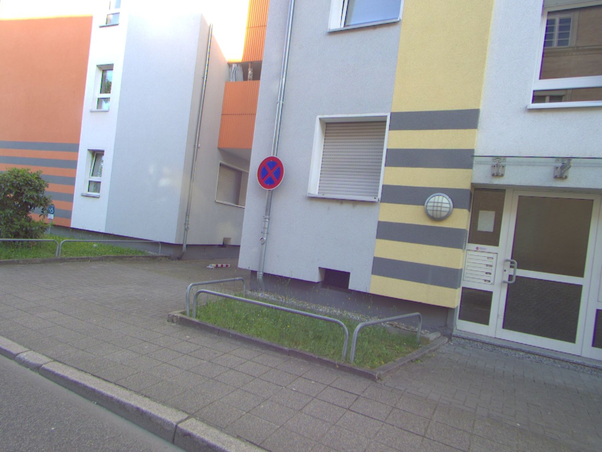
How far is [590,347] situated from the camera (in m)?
5.52

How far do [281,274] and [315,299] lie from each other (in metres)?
0.74

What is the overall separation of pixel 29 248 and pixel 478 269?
9617 millimetres

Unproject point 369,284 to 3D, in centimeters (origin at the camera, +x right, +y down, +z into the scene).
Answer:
(108, 89, 639)

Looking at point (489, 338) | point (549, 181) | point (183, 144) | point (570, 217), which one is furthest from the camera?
point (183, 144)

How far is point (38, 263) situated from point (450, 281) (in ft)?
27.3

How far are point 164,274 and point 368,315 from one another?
4.99 m

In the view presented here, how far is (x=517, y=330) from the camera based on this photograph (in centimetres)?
589

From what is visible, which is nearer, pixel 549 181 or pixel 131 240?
pixel 549 181

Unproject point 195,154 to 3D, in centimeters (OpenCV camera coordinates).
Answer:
(-321, -208, 1191)

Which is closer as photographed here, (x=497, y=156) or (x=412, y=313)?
(x=497, y=156)

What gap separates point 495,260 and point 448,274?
767 mm

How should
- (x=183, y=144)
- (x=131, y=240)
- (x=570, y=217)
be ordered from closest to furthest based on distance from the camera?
(x=570, y=217) → (x=183, y=144) → (x=131, y=240)

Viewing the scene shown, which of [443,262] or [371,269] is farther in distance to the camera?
[371,269]

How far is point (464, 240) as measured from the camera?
583cm

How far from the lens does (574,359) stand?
5390 mm

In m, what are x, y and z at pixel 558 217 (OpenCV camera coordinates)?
(4.43, -0.13, 7.17)

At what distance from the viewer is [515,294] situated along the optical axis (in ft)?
19.5

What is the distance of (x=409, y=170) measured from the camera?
20.6ft

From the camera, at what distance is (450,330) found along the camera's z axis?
5986 mm

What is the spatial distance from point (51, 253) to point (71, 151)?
18.8 ft

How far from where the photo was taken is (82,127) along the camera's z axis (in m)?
13.3

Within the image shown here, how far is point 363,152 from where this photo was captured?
6.94 metres
